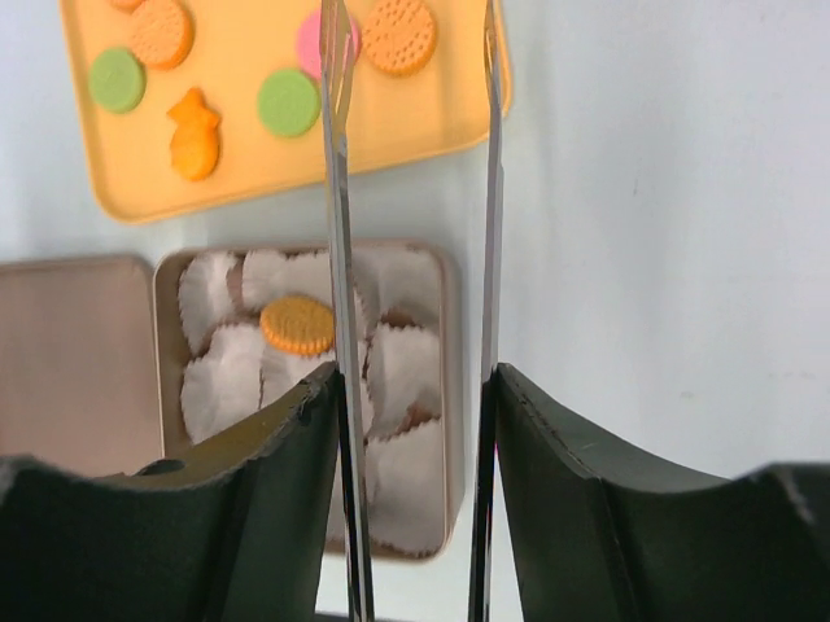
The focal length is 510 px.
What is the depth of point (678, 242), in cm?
29.4
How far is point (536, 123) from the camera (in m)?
0.308
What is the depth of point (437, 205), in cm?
32.5
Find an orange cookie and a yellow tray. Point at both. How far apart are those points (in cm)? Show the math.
Orange cookie: at (402, 29), depth ≈ 30.9 cm
Yellow tray: at (431, 113), depth ≈ 31.9 cm
Difference in the image plane ≈ 5.2 cm
Depth difference = 31.9 − 30.9 = 1.0 cm
Straight-line distance = √(difference in the image plane² + depth difference²) = √(5.2² + 1.0²) = 5.3 cm
